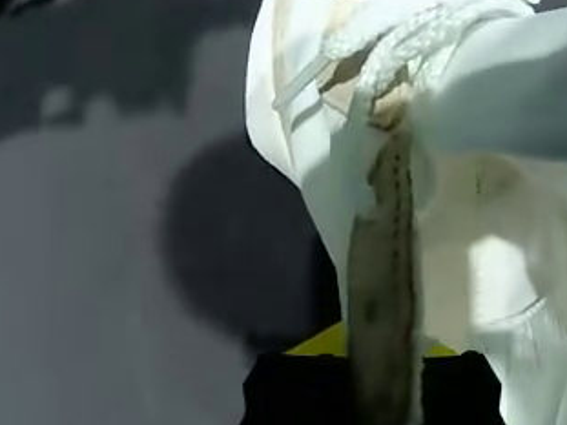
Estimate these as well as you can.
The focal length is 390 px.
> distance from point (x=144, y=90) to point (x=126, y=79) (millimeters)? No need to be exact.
16 mm
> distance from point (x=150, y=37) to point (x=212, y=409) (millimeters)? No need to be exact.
209 mm
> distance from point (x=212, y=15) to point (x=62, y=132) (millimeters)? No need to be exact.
116 mm
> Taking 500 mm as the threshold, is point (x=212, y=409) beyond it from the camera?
no
